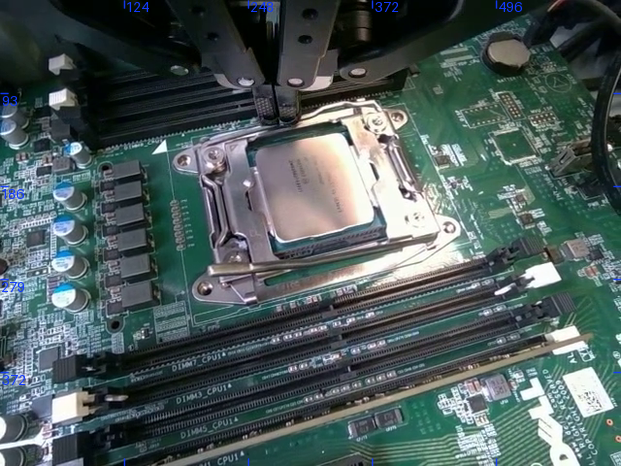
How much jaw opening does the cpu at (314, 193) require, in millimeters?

39 mm

